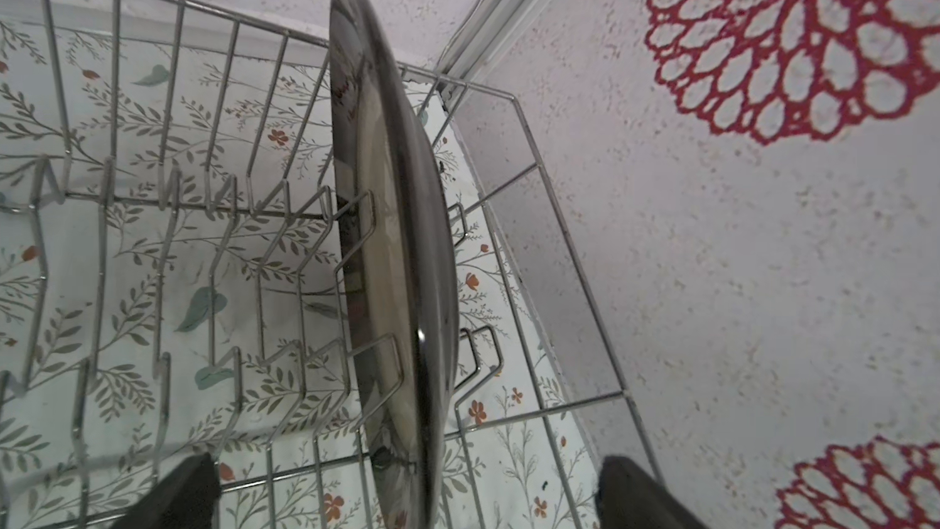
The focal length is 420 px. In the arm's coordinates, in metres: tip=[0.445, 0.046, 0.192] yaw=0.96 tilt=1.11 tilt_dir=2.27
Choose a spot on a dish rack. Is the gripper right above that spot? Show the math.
Dish rack: pixel (220, 362)
Going straight down, the gripper lands at: (254, 513)
Error right in the picture: about -0.033 m
Error up in the picture: about 0.070 m
Picture right, in the arm's axes = (cos(yaw), sin(yaw)) = (cos(0.96), sin(0.96)) = (0.574, 0.819)
Picture up, in the arm's axes = (-sin(yaw), cos(yaw)) = (-0.819, 0.574)
Move = error right * picture right + error up * picture up = -0.033 * (0.574, 0.819) + 0.070 * (-0.819, 0.574) = (-0.076, 0.013) m
Target = tip + move = (0.445, 0.046) + (-0.076, 0.013) = (0.369, 0.059) m
Distance to move = sqrt((-0.076)^2 + 0.013^2) = 0.077 m
Lined up (within 0.02 m)? 0.077 >= 0.02, so no
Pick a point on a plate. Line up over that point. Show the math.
Plate: pixel (404, 275)
Going straight down, the gripper lands at: (254, 513)
Error right in the picture: about -0.011 m (measured in the arm's xy plane; from this camera angle, the point appears right of the landing spot)
Error up in the picture: about 0.036 m
Picture right, in the arm's axes = (cos(yaw), sin(yaw)) = (cos(0.96), sin(0.96)) = (0.574, 0.819)
Picture up, in the arm's axes = (-sin(yaw), cos(yaw)) = (-0.819, 0.574)
Move = error right * picture right + error up * picture up = -0.011 * (0.574, 0.819) + 0.036 * (-0.819, 0.574) = (-0.036, 0.012) m
Target = tip + move = (0.445, 0.046) + (-0.036, 0.012) = (0.409, 0.058) m
Distance to move = sqrt((-0.036)^2 + 0.012^2) = 0.038 m
Lined up before the move (within 0.02 m)? 0.038 >= 0.02, so no
